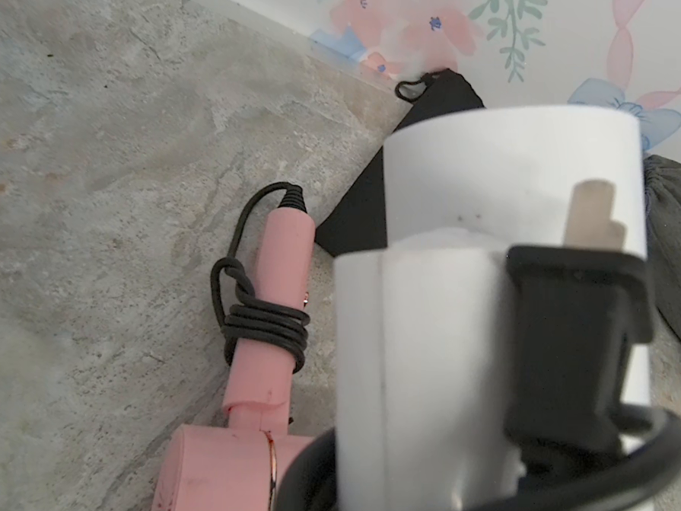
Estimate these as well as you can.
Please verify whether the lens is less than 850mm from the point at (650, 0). Yes
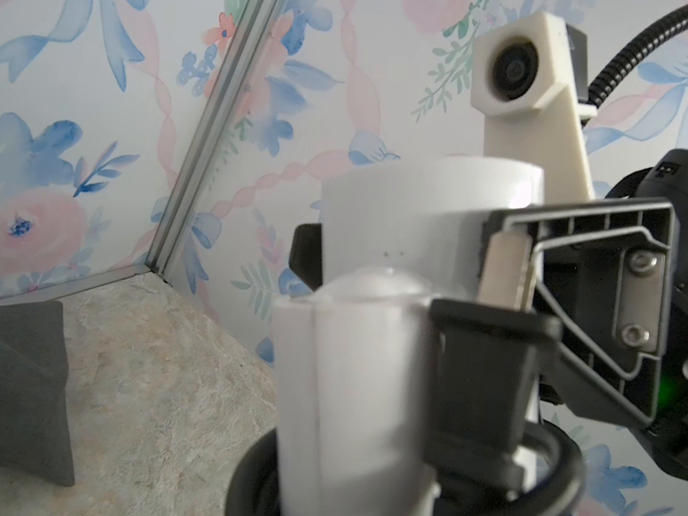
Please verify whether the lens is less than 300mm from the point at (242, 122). No
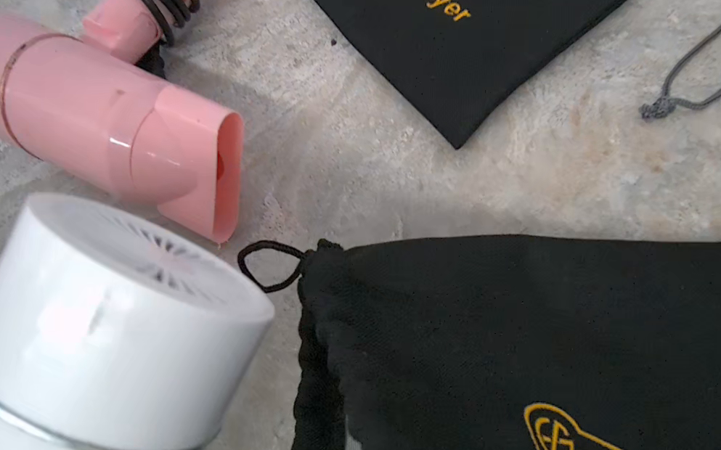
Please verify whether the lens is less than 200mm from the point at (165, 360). Yes
